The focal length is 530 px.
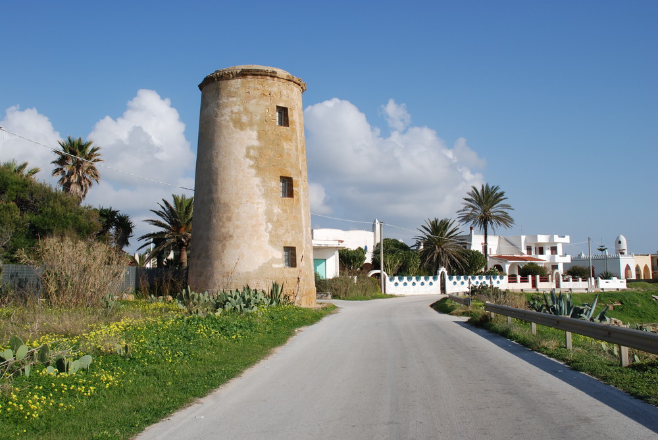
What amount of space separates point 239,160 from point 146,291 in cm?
912

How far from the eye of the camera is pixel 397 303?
121ft

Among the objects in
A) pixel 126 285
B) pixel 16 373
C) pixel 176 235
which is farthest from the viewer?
pixel 176 235

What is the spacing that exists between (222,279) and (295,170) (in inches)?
248

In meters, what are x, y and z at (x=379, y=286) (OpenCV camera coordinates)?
(4.80, 6.25, 50.09)

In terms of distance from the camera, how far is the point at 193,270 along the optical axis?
25.4m

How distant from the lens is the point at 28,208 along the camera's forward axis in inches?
1428

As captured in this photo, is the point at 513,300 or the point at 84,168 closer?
the point at 513,300

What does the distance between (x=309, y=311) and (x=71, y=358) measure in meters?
14.6

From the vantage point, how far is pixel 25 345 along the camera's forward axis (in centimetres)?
829

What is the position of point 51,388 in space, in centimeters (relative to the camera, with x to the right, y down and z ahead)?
(-391, 238, 752)

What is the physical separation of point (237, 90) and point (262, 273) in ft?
28.6

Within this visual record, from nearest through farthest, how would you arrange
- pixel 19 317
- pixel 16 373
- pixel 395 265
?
pixel 16 373 < pixel 19 317 < pixel 395 265

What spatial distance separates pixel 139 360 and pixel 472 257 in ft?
179

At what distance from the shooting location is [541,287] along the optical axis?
6059cm

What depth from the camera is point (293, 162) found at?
25.8 metres

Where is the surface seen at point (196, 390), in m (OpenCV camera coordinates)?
(-1.98, 2.54, 7.94)

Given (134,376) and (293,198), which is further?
(293,198)

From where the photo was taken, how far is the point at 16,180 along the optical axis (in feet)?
116

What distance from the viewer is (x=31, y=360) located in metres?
8.53

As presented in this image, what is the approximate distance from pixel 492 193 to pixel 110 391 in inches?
2249

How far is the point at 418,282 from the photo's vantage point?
53062 mm

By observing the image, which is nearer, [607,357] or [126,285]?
[607,357]
